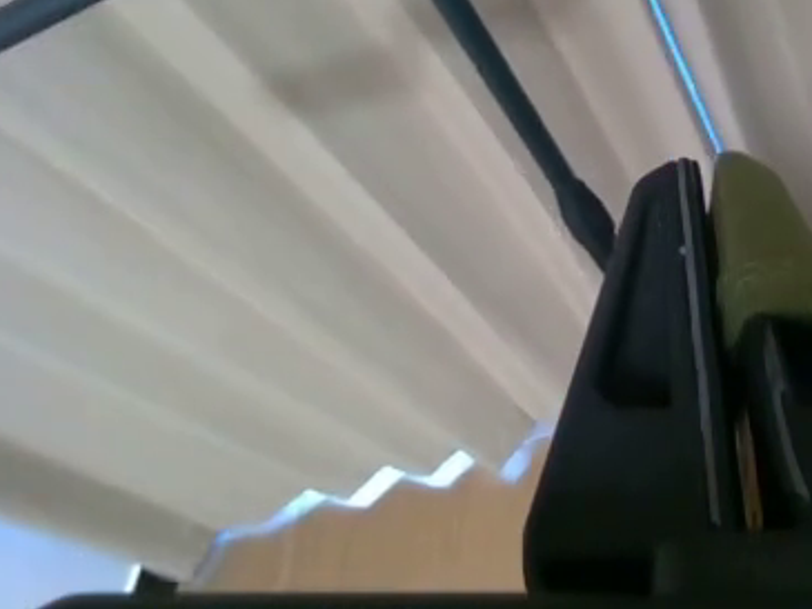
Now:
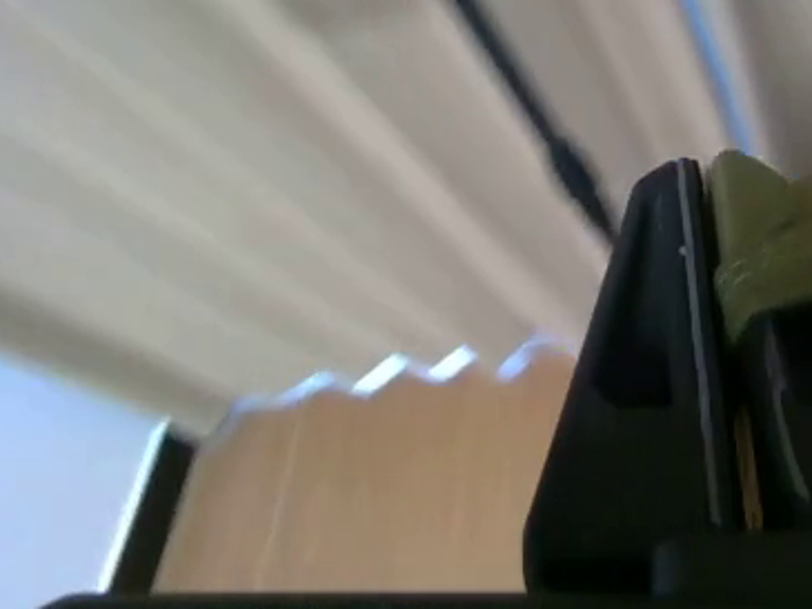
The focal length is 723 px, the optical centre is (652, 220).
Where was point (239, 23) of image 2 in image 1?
[226, 115]
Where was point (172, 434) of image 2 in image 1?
[149, 576]
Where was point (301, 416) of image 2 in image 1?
[290, 542]
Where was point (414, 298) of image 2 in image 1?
[410, 397]
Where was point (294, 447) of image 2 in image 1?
[284, 577]
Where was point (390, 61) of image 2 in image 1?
[381, 143]
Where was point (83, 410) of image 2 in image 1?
[49, 559]
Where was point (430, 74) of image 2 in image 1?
[422, 153]
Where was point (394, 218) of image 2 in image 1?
[388, 310]
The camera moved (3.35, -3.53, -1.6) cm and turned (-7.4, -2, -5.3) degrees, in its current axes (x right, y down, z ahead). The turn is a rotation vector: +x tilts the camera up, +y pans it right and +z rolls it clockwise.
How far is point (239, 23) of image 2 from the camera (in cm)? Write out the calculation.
In image 1: (226, 115)
Lens distortion: small
Without the rotation = (226, 115) rotated by (7.4, 2, 5.3) degrees = (263, -18)
Parallax in y = -18 - 23 = -41 px
Pixels from centre = -18 - 220 = -238 px
Depth = (focal length * move down - pixels from centre * move ahead) / parallax = (723 * (-3.53) - (-238) * (-1.6)) / (-41) = (-2552.19 - 380.8) / (-41) = -2932.99 / (-41) = 71.5 cm
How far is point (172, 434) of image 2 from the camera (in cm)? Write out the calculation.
In image 1: (149, 576)
Lens distortion: too large to triangulate
Estimated depth ≈ 159.3 cm
